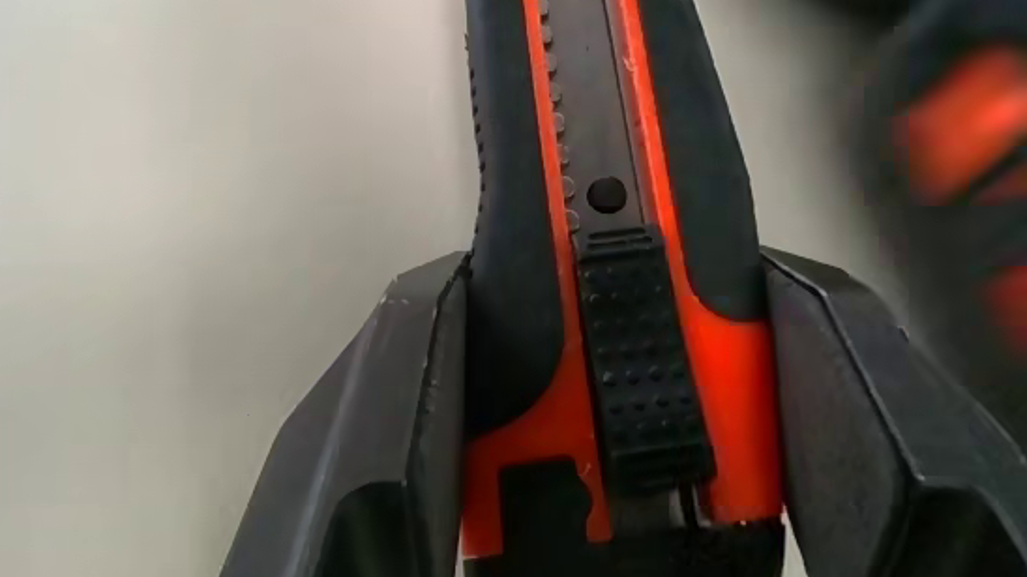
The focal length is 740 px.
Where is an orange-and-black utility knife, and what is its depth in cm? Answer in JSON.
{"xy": [621, 512], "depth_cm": 8.0}
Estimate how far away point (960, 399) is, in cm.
6.5
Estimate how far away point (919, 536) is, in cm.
6.0
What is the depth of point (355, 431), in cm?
6.4
